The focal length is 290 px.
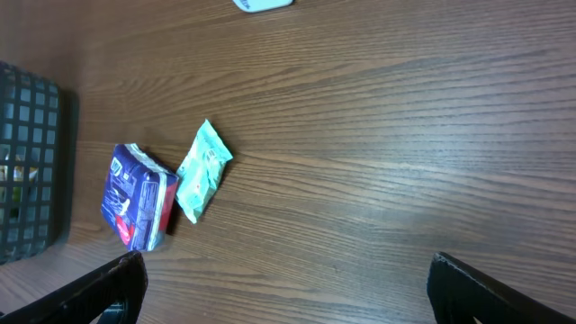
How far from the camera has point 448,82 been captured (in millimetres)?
313

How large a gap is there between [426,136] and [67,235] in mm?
694

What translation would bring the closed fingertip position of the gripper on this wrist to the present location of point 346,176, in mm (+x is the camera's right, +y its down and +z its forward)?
(74, -15, 259)

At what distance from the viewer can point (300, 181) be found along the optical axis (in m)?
0.380

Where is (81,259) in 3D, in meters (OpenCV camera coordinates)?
(-0.406, 0.197, 0.576)

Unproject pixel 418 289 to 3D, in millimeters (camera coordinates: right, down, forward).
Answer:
(142, 137, 308)

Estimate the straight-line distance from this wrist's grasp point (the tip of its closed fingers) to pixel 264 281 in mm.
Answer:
324

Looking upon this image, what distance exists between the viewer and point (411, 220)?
1.042 ft

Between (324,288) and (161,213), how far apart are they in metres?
0.252

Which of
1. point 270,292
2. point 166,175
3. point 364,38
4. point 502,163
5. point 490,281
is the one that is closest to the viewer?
point 490,281

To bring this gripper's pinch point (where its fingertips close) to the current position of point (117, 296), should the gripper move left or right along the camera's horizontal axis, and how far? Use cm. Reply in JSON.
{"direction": "left", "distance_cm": 4.6}

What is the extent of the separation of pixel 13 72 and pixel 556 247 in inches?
31.82

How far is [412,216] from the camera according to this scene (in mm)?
317

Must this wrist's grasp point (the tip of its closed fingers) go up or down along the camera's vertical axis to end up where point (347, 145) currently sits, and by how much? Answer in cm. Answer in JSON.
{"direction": "up", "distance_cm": 5.4}

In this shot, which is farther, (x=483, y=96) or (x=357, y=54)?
(x=357, y=54)

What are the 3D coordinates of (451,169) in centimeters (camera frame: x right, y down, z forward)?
(17.4, 0.9, 30.5)

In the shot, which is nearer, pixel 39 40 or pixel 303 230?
pixel 303 230

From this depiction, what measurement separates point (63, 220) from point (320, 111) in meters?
0.588

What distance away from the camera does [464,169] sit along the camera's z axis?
299 millimetres

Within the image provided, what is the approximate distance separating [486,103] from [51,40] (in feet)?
2.950

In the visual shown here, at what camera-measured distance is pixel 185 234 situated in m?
0.460

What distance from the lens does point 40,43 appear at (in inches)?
28.50

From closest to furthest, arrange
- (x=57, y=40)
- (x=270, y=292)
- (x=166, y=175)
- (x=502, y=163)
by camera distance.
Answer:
(x=502, y=163), (x=270, y=292), (x=166, y=175), (x=57, y=40)

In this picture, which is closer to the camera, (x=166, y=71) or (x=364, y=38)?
(x=364, y=38)

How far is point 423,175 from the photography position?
12.45 inches

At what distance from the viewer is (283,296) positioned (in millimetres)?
378

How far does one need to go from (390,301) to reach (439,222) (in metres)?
0.103
